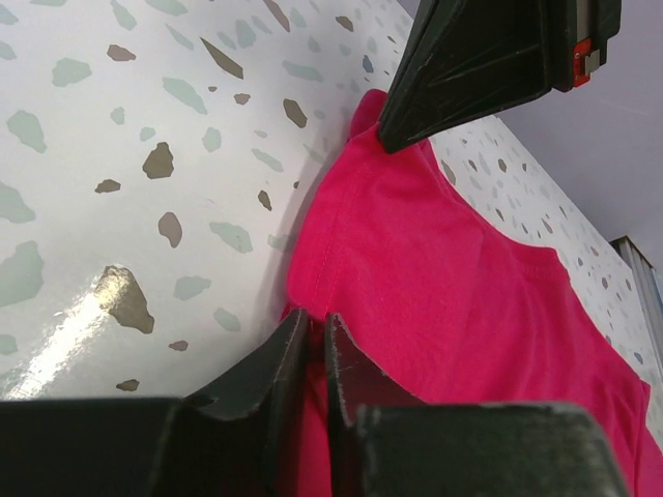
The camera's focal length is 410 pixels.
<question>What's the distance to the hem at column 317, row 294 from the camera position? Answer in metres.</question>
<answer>Approximately 0.167 m.</answer>
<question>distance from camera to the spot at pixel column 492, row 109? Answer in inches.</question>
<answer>The camera is 7.6 in from the spot at pixel column 492, row 109.</answer>
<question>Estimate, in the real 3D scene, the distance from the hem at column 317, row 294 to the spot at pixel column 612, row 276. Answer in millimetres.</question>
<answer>472 mm</answer>
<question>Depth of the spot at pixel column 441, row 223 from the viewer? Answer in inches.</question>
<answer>9.6 in.</answer>
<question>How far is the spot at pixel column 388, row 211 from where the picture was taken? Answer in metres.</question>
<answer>About 0.220 m from the camera.</answer>
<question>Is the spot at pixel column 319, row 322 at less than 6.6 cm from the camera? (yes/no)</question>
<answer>No</answer>
